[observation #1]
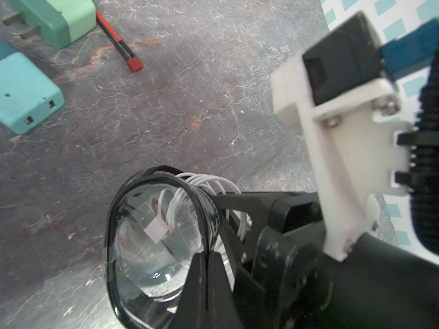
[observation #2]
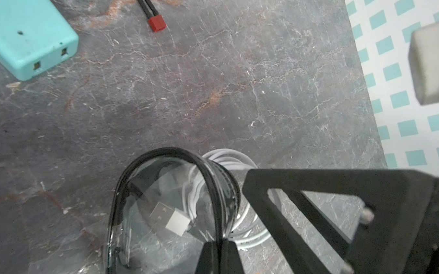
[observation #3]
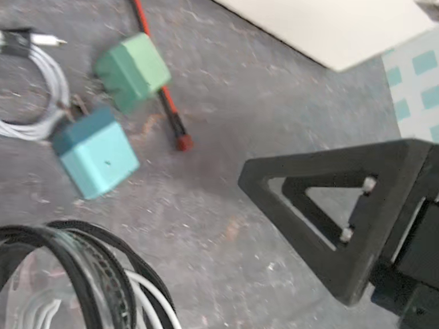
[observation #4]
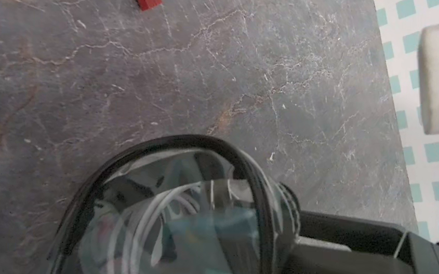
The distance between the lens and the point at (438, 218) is 544 mm.
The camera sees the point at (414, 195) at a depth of 569 mm.
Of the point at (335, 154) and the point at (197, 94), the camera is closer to the point at (197, 94).
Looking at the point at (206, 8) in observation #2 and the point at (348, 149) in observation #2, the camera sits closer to the point at (206, 8) in observation #2.
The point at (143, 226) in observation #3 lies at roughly 278 mm from the camera.
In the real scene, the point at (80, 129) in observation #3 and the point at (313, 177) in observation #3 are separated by 131 mm, point to point.
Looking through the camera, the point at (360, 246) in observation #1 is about 82 mm away.
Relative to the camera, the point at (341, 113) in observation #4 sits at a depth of 378 mm.
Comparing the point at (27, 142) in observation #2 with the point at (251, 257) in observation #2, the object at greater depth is the point at (251, 257) in observation #2.
